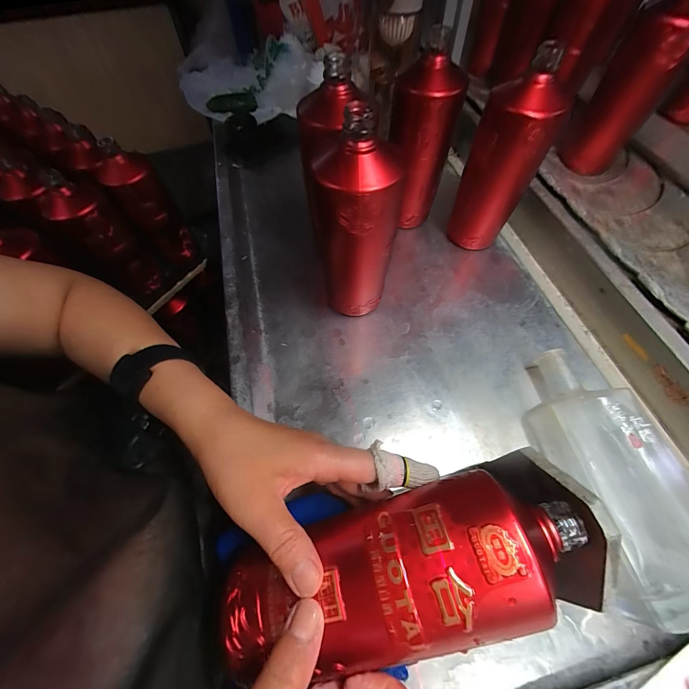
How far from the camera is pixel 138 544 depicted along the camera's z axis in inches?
8.86

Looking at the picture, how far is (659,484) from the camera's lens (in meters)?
0.263

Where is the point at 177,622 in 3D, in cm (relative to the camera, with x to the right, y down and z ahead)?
(-12.0, 20.0, 22.3)

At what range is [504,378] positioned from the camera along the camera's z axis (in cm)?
36.3

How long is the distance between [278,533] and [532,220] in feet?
1.834

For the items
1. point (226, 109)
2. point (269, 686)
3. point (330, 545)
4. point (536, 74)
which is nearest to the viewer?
point (269, 686)

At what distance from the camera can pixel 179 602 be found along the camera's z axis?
224mm

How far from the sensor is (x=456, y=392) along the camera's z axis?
35.3 cm

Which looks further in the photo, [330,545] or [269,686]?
[330,545]

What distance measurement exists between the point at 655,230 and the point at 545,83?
11.70 inches

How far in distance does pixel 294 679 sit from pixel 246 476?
9.3 cm

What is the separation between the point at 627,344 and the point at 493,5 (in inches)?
28.95

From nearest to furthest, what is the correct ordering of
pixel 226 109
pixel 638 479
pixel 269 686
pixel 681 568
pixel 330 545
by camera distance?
1. pixel 269 686
2. pixel 330 545
3. pixel 681 568
4. pixel 638 479
5. pixel 226 109

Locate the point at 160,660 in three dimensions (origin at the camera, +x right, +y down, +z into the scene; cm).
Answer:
(-12.6, 21.7, 21.2)

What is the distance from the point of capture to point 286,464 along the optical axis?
197mm

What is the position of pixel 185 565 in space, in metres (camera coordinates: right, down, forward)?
(-0.124, 0.171, 0.240)

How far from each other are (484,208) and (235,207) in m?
0.390

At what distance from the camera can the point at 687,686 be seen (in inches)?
8.77

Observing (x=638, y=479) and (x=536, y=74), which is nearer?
(x=638, y=479)

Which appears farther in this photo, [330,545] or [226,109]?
[226,109]

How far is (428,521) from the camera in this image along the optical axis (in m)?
0.176

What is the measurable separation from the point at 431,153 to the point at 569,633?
1.677ft

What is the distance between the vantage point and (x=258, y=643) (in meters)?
0.170
